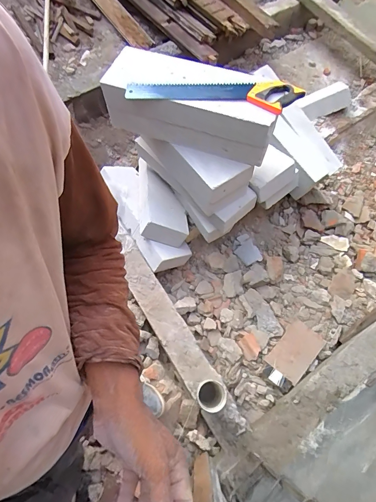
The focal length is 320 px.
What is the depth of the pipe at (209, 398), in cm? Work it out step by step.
Edges: (211, 379), (211, 413)
Physical span: about 12.6 cm
Apparent span = 413 - 379 = 34 px
Depth = focal length * physical span / apparent span = 320 * 12.6 / 34 = 118.6 cm
